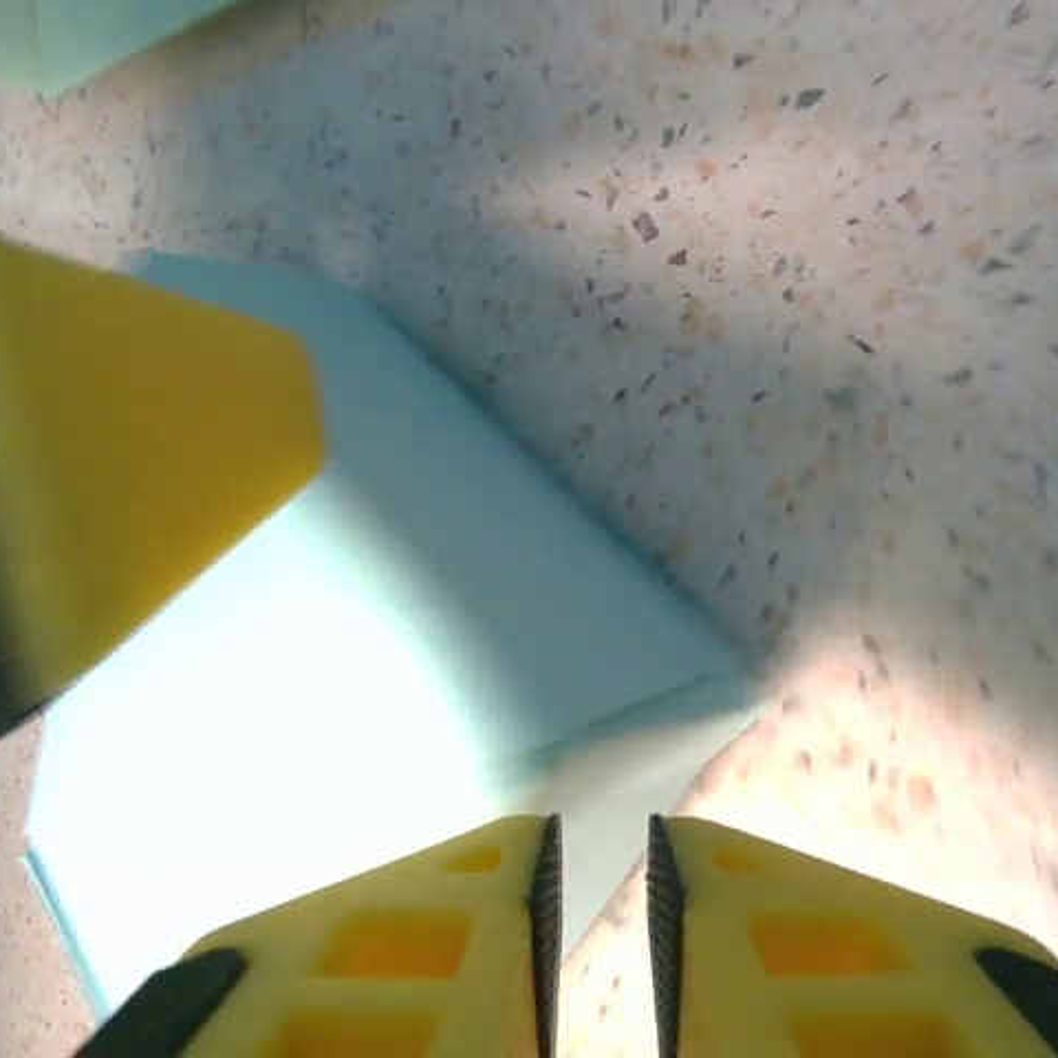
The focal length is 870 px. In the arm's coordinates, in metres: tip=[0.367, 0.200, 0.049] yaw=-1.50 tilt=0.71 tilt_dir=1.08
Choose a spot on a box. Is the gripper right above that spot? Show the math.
Box: at (633, 761)
Spot straight below the gripper: (769, 748)
Gap right in the image ~ -0.009 m
Gap up in the image ~ 0.003 m
Image right, in the arm's axes = (cos(yaw), sin(yaw)) = (cos(-1.50), sin(-1.50)) = (0.071, -0.997)
Image up, in the arm's axes = (-sin(yaw), cos(yaw)) = (0.997, 0.071)
Move = gap right * image right + gap up * image up = -0.009 * (0.071, -0.997) + 0.003 * (0.997, 0.071) = (0.002, 0.009) m
Goal = tip + move = (0.367, 0.200) + (0.002, 0.009) = (0.369, 0.209) m
Distance to move = sqrt(0.002**2 + 0.009**2) = 0.009 m
Lined up (within 0.02 m)? 0.009 < 0.02, so yes
